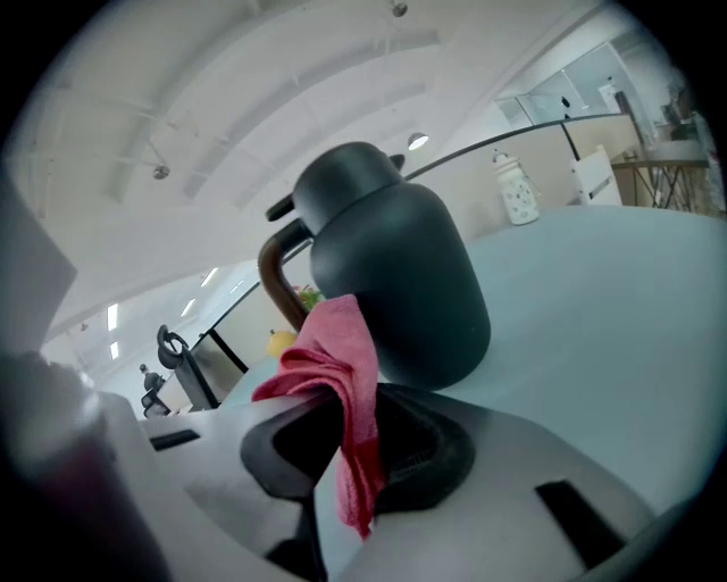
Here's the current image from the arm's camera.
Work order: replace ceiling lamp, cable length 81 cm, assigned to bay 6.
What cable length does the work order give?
81 cm

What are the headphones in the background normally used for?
Listening to audio

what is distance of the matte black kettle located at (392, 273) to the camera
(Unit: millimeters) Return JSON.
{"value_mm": 105}

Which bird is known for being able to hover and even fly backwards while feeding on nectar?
The hummingbird

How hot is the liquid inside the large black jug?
The photo can't show the temperature of anything inside the jug.

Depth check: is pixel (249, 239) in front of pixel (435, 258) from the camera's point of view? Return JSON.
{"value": false}

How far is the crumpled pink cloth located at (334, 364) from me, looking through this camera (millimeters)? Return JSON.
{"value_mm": 95}

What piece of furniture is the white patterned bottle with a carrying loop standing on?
Table

